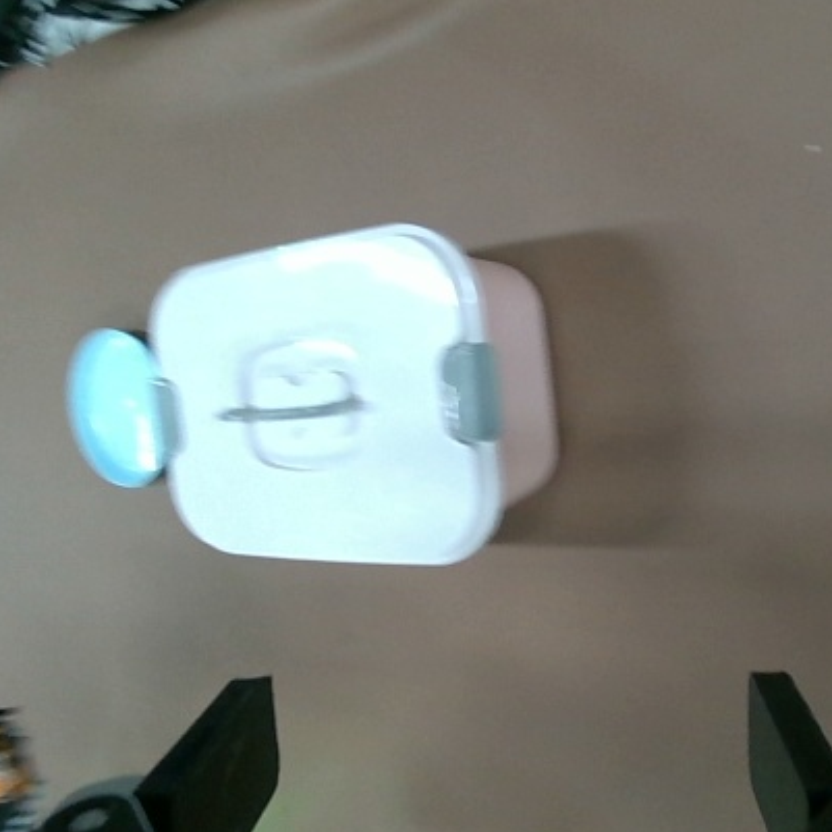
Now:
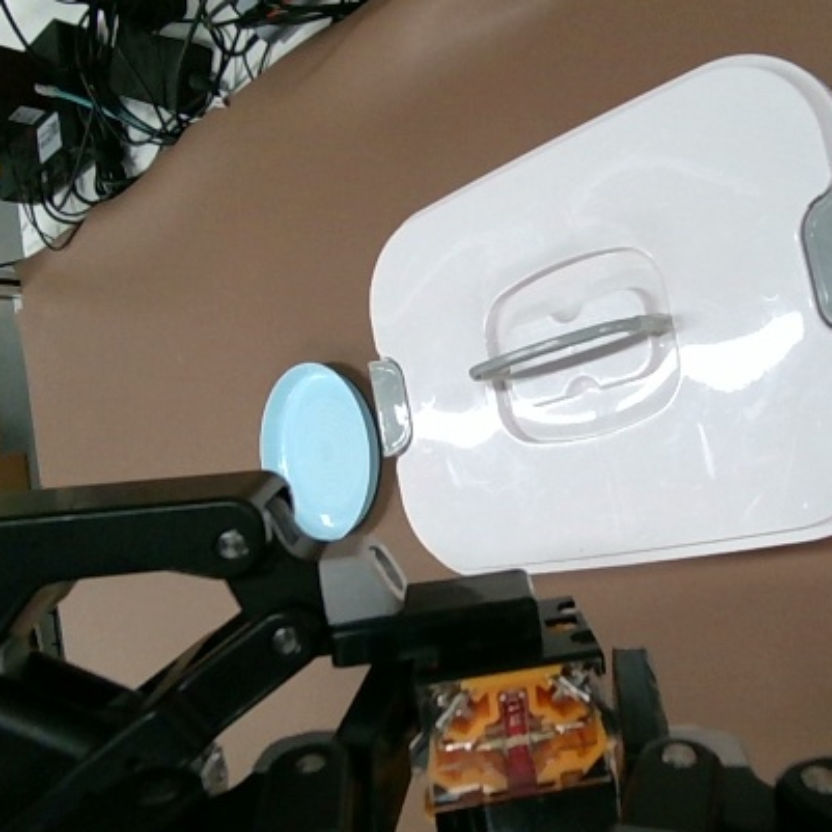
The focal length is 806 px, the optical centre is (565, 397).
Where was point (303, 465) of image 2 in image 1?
[106, 420]
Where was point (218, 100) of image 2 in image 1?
[38, 58]
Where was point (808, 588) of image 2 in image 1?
[480, 569]
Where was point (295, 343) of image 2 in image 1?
[106, 306]
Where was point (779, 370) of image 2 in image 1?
[421, 453]
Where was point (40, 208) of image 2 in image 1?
out of view
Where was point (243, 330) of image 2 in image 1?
[58, 284]
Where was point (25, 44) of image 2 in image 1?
out of view
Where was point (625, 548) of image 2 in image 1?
[323, 551]
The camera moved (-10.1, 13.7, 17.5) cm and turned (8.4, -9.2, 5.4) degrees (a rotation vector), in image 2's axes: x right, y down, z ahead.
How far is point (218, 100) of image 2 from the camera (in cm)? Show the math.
Same point in image 1: (38, 58)
Lens distortion: small
Corrected for the turn = (38, 58) rotated by (-8.4, 9.2, -5.4) degrees = (204, 250)
Disparity in y = 250 - 100 = 150 px
Pixels from centre = 250 - 397 = -147 px
Depth = (focal length * move down - pixels from centre * move ahead) / disparity = (806 * 13.7 - (-147) * 17.5) / 150 = (11042.2 - (-2572.5)) / 150 = 13614.7 / 150 = 90.8 cm
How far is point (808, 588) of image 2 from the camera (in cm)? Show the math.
Same point in image 1: (480, 569)
Lens distortion: small
Corrected for the turn = (480, 569) rotated by (-8.4, 9.2, -5.4) degrees = (632, 698)
Disparity in x = 632 - 808 = -176 px
Pixels from centre = 632 - 565 = 67 px
Depth = (focal length * move right - pixels from centre * move ahead) / disparity = (806 * (-10.1) - 67 * 17.5) / (-176) = (-8140.6 - 1172.5) / (-176) = -9313.1 / (-176) = 52.9 cm
